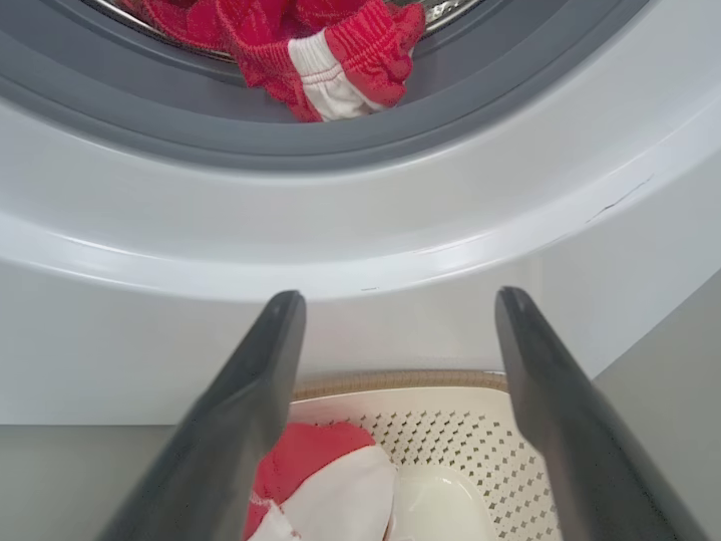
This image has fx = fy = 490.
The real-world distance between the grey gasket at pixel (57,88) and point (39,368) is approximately 21.8 cm.
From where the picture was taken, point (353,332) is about 32.4 cm away.
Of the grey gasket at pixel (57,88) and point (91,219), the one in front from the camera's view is the grey gasket at pixel (57,88).
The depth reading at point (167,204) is 24.4 cm.
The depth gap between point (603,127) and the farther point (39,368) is 12.0 cm.
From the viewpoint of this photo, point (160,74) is 21.1 cm away.
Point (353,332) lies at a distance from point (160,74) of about 18.6 cm.
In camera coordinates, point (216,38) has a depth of 22.3 cm.
